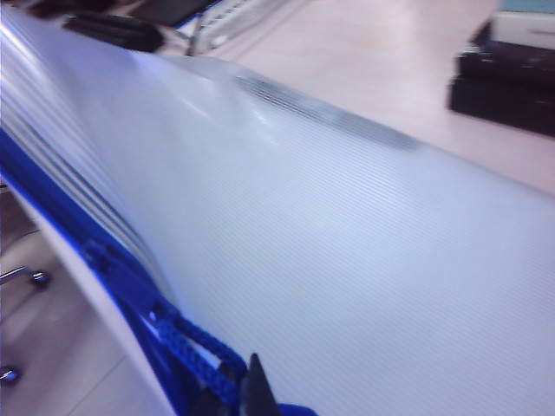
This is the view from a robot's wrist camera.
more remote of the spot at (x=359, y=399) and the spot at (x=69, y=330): spot at (x=69, y=330)
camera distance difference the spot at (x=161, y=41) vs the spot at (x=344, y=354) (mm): 442
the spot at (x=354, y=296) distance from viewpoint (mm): 261
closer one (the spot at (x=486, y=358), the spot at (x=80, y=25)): spot at (x=486, y=358)
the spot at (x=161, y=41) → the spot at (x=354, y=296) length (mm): 601
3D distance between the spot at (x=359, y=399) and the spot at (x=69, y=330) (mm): 1398
